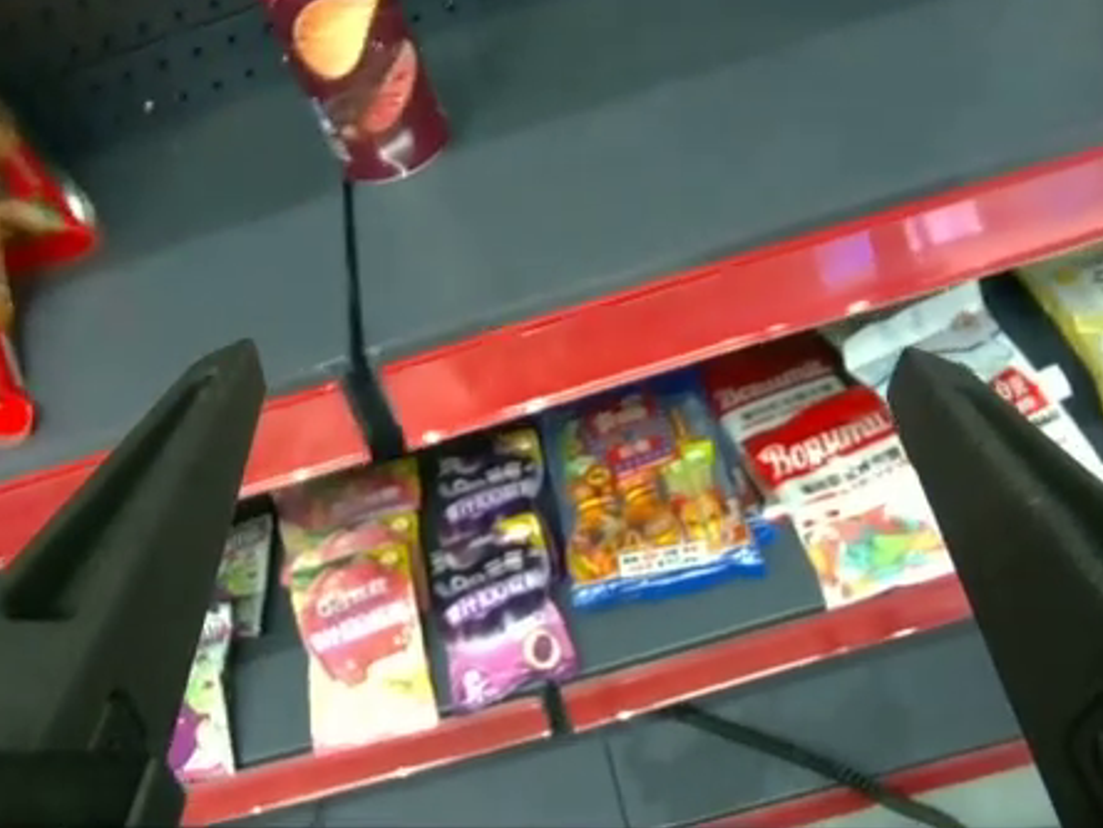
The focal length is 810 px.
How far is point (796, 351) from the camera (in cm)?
78.5
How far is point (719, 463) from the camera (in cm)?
71.3
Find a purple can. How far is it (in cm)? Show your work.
Location: (498, 615)
Opposite edges: (430, 580), (553, 559)
Apparent span = √((553 - 430)² + (580 - 559)²) = 125 px
Physical span ≈ 11.4 cm
Depth = focal length × physical span / apparent span = 810 × 11.4 / 125 = 73.9 cm
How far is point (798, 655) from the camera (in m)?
0.659
